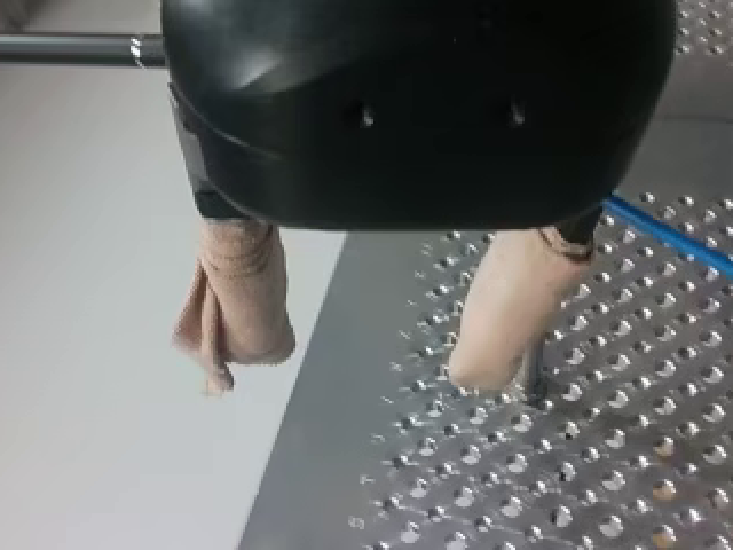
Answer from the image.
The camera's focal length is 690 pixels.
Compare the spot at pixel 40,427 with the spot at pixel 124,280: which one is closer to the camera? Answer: The spot at pixel 40,427.
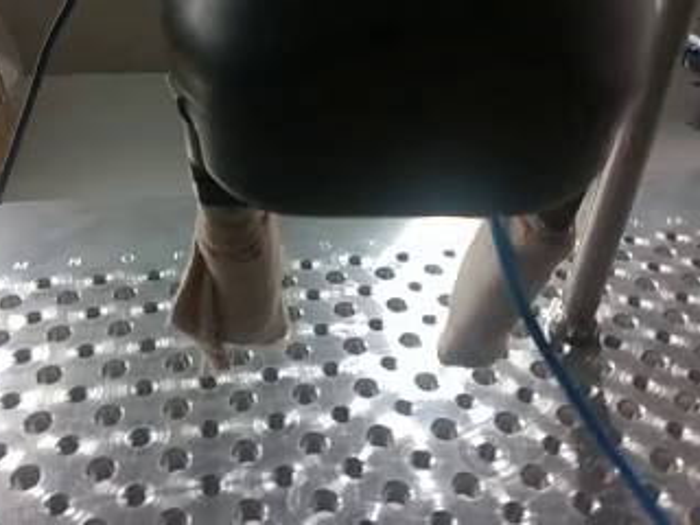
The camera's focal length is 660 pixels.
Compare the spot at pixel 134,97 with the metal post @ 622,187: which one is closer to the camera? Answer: The metal post @ 622,187.
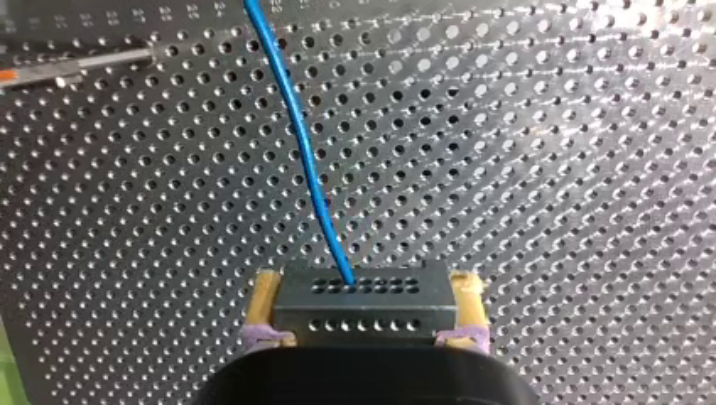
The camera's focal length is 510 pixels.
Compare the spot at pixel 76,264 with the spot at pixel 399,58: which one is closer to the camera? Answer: The spot at pixel 399,58.
